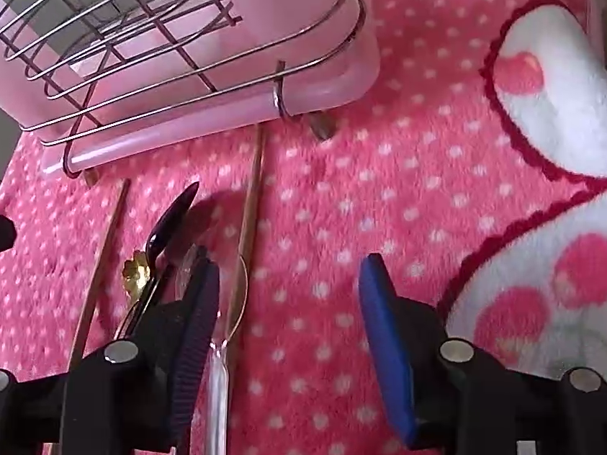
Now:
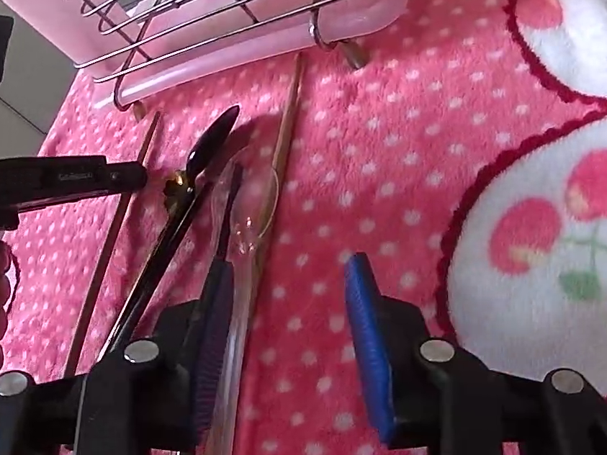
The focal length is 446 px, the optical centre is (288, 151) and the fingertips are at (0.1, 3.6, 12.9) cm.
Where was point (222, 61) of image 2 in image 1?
[179, 131]
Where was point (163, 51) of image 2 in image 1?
[115, 117]
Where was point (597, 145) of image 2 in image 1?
[585, 229]
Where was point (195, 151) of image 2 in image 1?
[157, 233]
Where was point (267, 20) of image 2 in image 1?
[227, 89]
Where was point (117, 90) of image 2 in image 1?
[66, 156]
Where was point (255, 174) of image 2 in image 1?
[220, 259]
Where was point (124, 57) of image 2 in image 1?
[72, 122]
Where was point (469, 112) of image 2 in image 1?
[449, 193]
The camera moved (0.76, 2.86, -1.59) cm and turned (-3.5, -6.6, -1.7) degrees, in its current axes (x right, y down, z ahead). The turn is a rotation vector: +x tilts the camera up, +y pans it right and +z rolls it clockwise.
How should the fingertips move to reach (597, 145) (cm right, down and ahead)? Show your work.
In image 1: (585, 229)
Lens distortion: too large to triangulate
Depth ≈ 15.0 cm
Right of the camera ≈ 12.6 cm
Down from the camera ≈ -0.3 cm
From the fingertips = (right, down, depth) - fingertips = (12.6, -0.3, 15.0) - (0.1, 3.6, 12.9) = (12.5, -3.9, 2.1) cm
Between the fingers? no
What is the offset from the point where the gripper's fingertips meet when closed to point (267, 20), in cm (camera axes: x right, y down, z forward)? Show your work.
In image 1: (227, 89)
Lens distortion: too large to triangulate
Depth ≈ 25.3 cm
Right of the camera ≈ -1.2 cm
Down from the camera ≈ -7.7 cm
From the fingertips = (right, down, depth) - fingertips = (-1.2, -7.7, 25.3) - (0.1, 3.6, 12.9) = (-1.3, -11.3, 12.4) cm
Between the fingers? no
